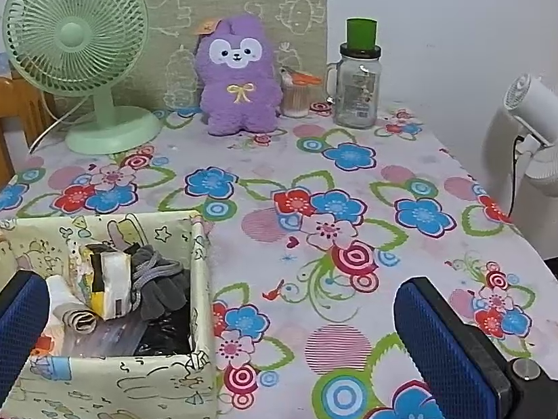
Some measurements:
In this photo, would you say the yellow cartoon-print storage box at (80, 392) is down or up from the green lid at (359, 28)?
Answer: down
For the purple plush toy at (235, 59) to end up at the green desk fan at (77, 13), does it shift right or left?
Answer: left
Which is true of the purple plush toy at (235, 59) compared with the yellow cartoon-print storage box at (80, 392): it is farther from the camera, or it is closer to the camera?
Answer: farther
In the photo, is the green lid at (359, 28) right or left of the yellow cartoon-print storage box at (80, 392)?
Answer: right
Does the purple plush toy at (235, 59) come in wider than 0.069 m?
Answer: yep
